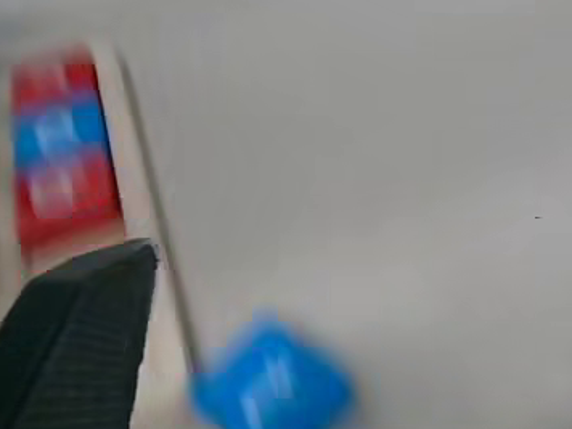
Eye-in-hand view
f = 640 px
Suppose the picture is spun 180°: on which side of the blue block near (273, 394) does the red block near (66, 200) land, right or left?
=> right
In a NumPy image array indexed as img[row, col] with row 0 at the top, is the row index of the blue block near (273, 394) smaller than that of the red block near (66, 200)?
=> no
